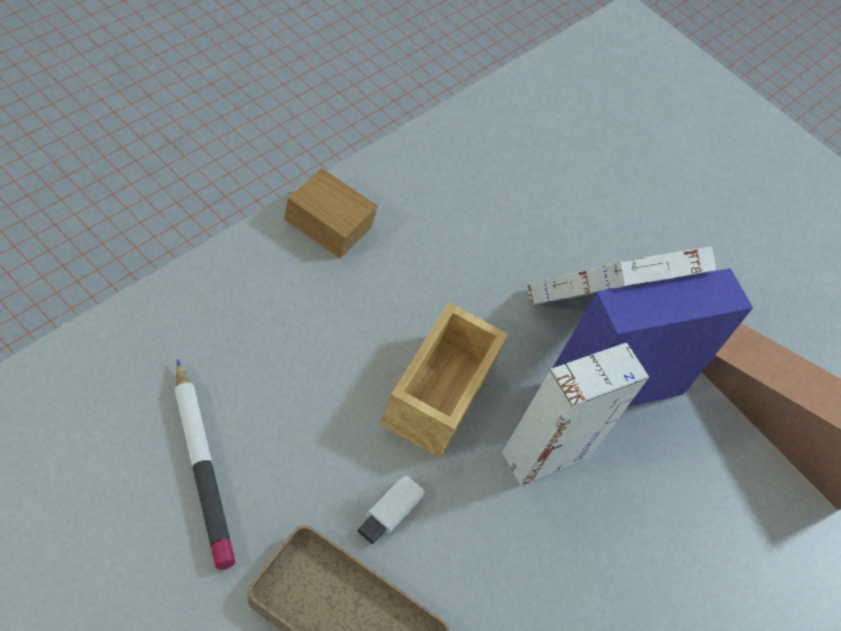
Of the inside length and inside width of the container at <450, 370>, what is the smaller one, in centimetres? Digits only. 3.2
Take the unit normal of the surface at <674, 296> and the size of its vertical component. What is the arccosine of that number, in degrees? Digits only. 0
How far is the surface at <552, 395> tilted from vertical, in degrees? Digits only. 0
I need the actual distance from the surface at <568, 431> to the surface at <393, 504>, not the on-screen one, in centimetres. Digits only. 11.2
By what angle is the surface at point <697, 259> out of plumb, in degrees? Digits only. 60
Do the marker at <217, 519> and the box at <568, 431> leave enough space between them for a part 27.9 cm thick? No
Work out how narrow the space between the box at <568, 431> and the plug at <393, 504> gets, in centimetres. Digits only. 6.2
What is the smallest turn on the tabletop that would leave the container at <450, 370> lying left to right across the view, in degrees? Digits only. 63
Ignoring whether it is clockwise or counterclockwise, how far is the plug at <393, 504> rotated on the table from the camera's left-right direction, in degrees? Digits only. 51
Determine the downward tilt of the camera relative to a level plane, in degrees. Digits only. 54
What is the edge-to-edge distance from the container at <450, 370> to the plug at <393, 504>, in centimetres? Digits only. 2.7
